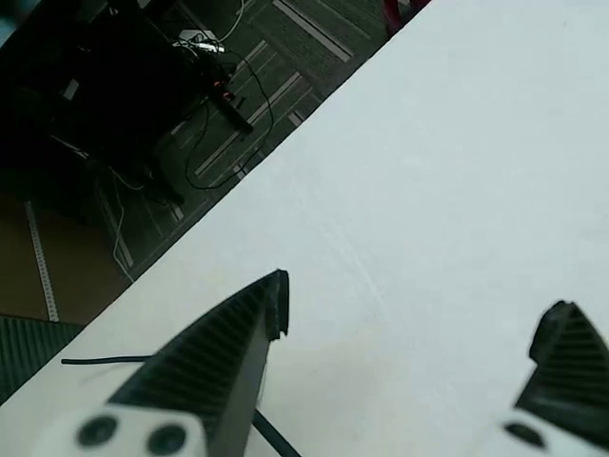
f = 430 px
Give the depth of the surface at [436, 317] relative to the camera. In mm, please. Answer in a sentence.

The range from the camera to the surface at [436, 317] is 263 mm.

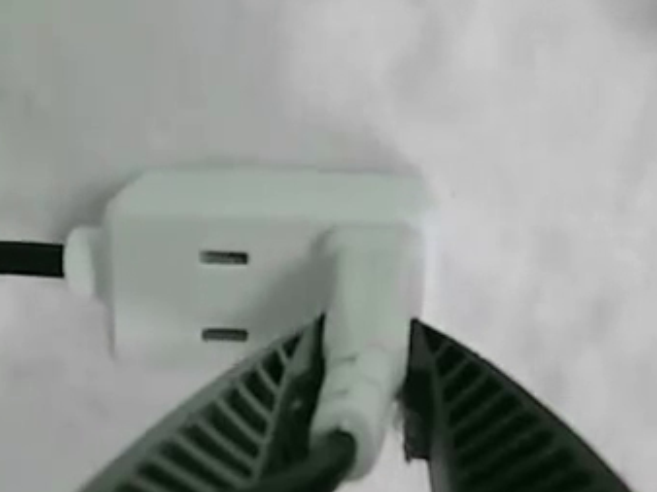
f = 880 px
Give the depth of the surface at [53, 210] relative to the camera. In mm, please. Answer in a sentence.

The range from the camera to the surface at [53, 210] is 144 mm.

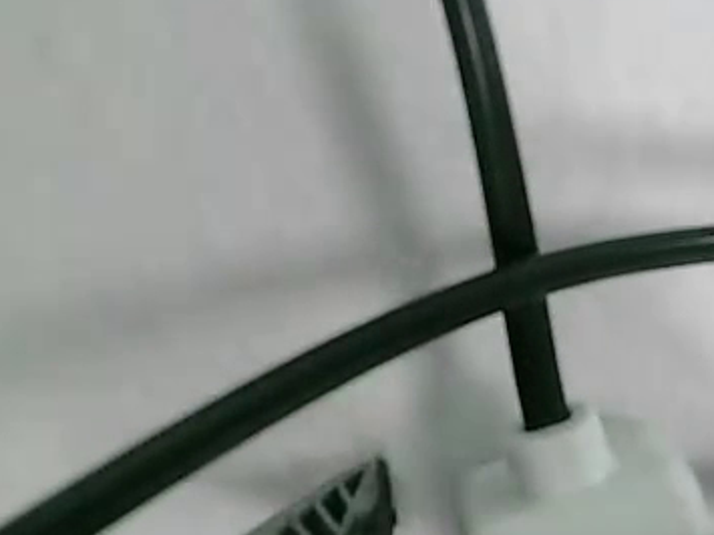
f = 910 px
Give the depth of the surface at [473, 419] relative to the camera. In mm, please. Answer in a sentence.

The range from the camera to the surface at [473, 419] is 154 mm.

